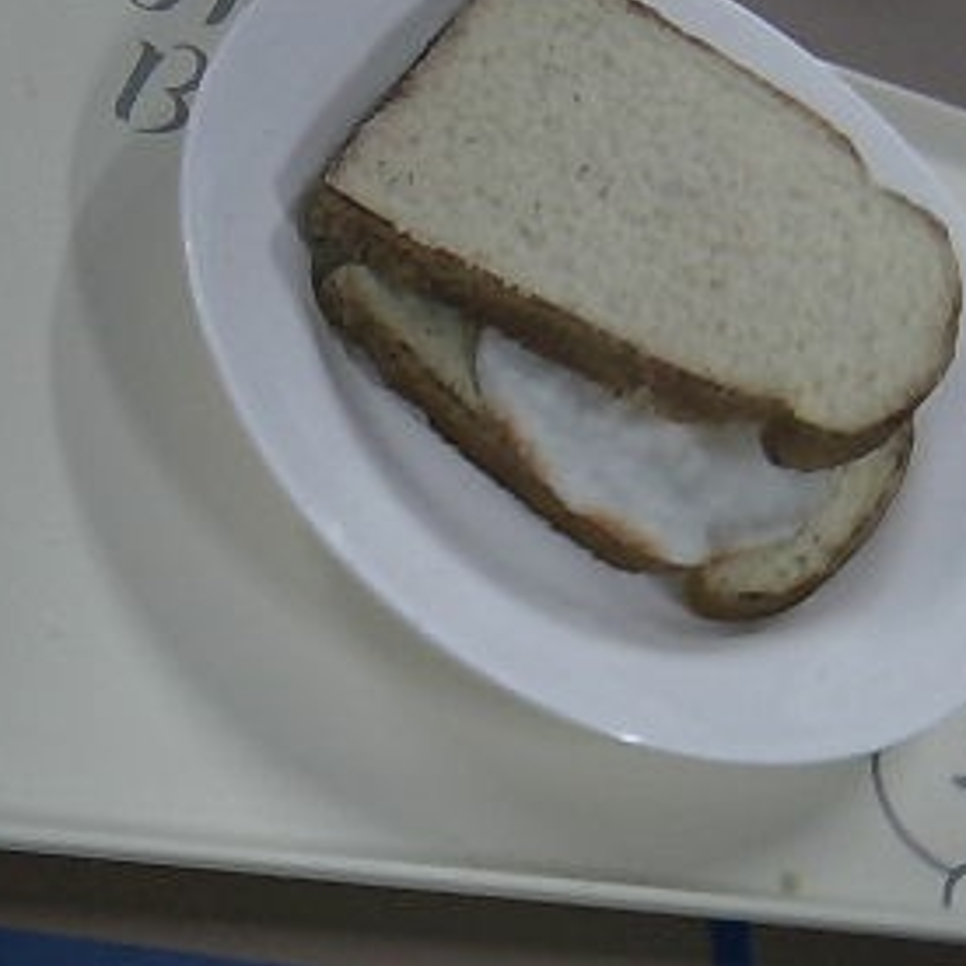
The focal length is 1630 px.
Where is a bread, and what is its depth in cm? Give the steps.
Pixel: (593, 183)
Endpoints: (399, 82), (909, 415)
Size in the image = √((909 - 399)² + (415 - 82)²) = 609 px
Actual size ≈ 13.4 cm
Distance = focal length · actual size / size in the image = 1630 · 13.4 / 609 = 35.9 cm
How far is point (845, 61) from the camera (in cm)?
49.0
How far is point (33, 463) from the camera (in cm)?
33.1
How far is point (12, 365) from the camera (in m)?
0.338
